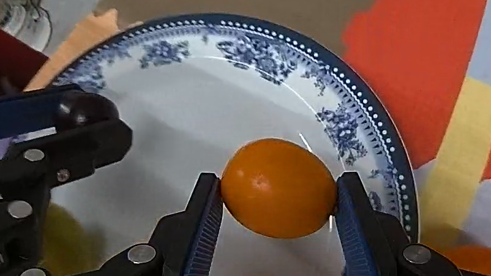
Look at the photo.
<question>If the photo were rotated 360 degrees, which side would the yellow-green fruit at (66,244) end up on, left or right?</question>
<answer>left</answer>
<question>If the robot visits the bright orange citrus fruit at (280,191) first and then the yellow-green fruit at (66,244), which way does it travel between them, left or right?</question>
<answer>left</answer>
